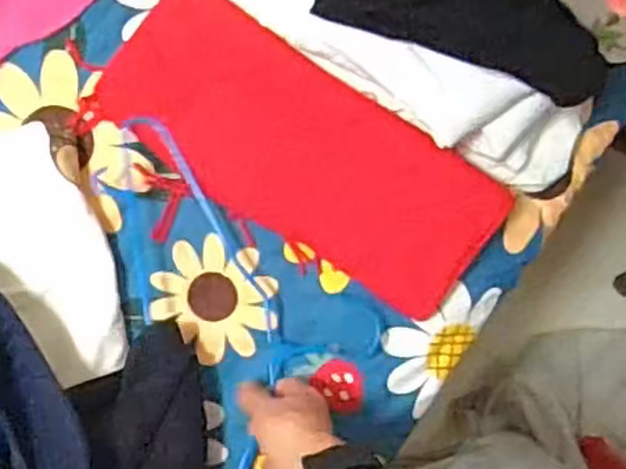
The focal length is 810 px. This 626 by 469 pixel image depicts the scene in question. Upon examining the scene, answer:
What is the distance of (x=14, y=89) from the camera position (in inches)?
26.59

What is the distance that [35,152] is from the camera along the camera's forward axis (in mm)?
674

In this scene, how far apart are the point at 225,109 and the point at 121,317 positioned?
194 millimetres

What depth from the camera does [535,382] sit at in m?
1.216

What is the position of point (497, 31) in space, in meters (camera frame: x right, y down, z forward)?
(0.127, -0.142, 0.591)

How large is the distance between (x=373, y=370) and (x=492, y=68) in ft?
0.868

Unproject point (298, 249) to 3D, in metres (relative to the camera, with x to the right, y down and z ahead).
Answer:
(-0.015, 0.015, 0.696)

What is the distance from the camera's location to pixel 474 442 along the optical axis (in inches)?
48.14

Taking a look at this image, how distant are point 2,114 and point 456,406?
0.826 m

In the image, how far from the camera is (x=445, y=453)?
121.3cm

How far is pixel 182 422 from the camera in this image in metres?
0.618

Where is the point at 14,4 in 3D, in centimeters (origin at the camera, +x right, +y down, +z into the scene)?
(-25.6, -19.4, 67.8)

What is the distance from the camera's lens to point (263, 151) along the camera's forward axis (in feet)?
2.254

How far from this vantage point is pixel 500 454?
118.3 cm

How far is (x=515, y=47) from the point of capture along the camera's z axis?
598 mm

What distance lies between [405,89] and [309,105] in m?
0.087
